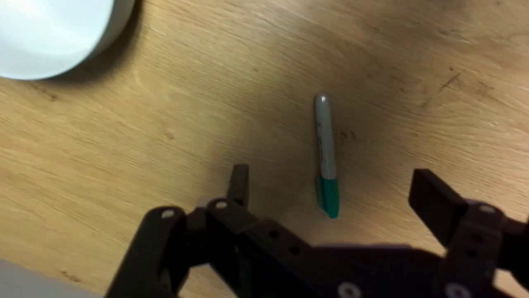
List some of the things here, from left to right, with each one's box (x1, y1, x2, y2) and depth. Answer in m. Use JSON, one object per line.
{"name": "white bowl", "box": [0, 0, 135, 80], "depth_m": 0.275}
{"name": "green capped marker", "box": [315, 94, 339, 219], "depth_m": 0.319}

